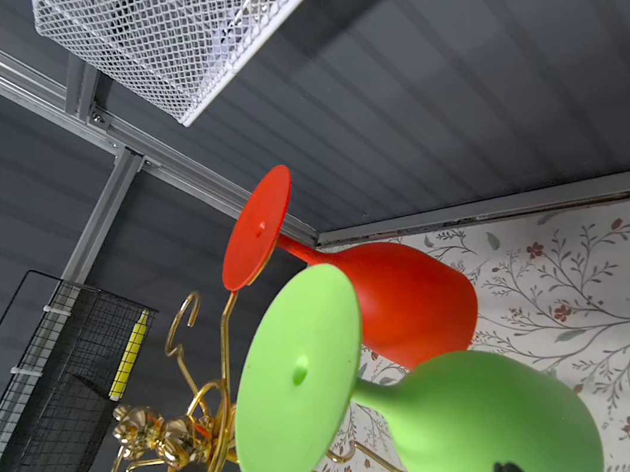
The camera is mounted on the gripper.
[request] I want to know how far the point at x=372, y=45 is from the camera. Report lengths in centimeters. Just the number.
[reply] 37.2
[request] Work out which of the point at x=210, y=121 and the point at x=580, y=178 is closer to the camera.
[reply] point at x=580, y=178
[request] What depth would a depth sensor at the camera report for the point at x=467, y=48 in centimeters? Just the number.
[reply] 33.7
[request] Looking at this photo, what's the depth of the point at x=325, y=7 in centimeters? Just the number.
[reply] 35.4
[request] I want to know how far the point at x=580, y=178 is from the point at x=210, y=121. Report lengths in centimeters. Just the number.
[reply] 49.2
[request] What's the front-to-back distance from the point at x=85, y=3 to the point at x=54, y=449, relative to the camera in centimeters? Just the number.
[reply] 36.7
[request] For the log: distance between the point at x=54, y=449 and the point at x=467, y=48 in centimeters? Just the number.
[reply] 74.8
